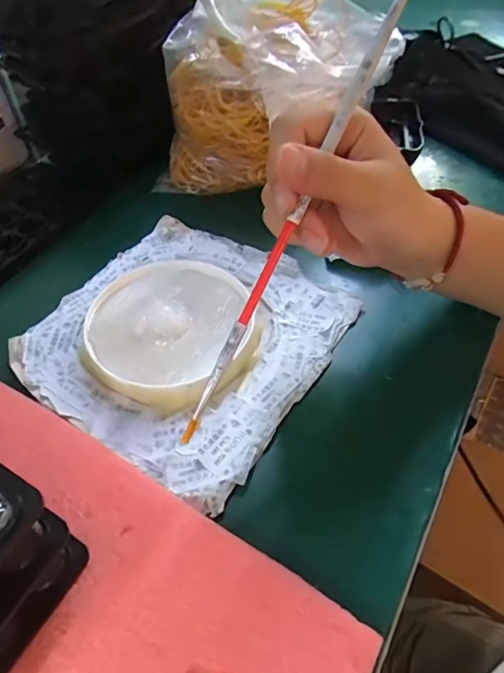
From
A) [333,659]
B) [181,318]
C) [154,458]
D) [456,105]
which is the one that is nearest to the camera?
[333,659]

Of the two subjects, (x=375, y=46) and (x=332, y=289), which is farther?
(x=332, y=289)

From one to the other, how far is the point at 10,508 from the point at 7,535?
10mm

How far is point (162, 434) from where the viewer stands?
0.966 feet

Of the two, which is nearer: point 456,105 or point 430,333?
point 430,333

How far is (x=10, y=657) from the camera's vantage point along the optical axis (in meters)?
0.212

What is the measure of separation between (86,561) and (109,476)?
0.146 feet

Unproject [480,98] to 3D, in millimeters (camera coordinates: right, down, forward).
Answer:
(244, -254, 515)

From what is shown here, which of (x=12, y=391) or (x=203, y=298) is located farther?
(x=203, y=298)

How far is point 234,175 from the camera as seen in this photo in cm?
44.8

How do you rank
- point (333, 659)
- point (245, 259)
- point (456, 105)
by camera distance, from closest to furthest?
point (333, 659) < point (245, 259) < point (456, 105)

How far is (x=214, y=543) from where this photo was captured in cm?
24.5

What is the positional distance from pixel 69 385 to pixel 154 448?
0.259 feet

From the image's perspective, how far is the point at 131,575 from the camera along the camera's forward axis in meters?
0.237

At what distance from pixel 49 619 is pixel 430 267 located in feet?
0.903

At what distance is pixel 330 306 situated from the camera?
36.0cm

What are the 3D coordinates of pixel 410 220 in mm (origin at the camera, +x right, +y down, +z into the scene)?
(84, -61, 254)

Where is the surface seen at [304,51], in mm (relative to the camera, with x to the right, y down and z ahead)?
(41, -221, 367)

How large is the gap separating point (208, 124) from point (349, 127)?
21.8cm

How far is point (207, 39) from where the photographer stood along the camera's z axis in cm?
40.7

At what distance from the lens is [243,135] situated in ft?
1.348

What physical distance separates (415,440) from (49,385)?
239mm

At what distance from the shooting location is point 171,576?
0.776ft
